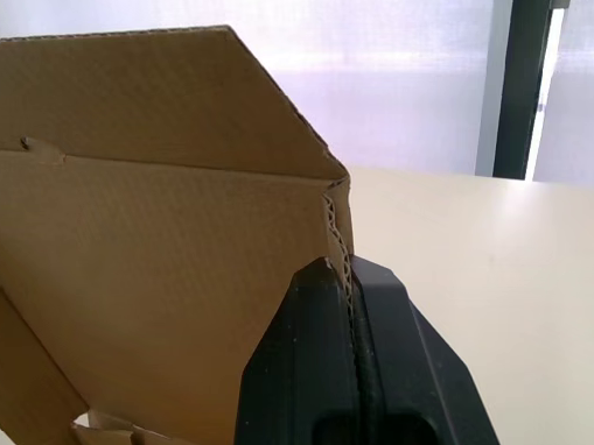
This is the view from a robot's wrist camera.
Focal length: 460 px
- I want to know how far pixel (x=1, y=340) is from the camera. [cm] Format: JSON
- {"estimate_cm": 22.1}
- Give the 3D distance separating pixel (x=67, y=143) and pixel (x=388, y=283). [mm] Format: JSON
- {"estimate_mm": 92}
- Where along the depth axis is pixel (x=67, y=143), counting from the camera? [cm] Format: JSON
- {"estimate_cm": 12.0}
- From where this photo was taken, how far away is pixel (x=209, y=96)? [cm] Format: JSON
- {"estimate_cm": 8.6}
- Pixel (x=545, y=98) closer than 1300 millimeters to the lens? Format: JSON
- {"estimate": true}
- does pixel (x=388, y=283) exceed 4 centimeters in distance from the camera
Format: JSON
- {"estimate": true}
